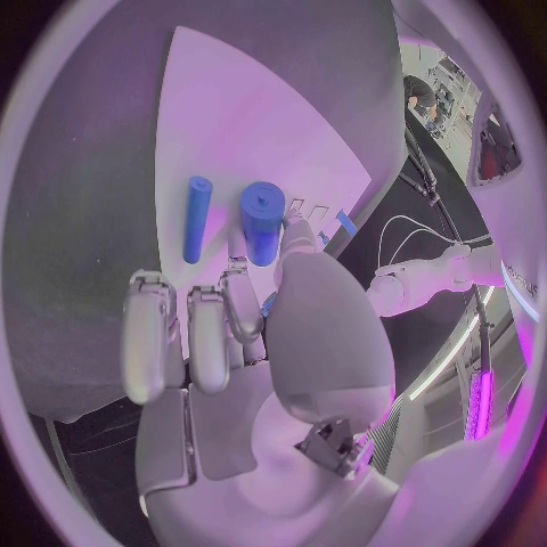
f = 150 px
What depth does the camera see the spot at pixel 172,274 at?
Approximately 0.119 m
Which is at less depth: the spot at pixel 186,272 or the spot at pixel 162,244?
The spot at pixel 162,244
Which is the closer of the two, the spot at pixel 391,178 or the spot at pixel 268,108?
The spot at pixel 268,108
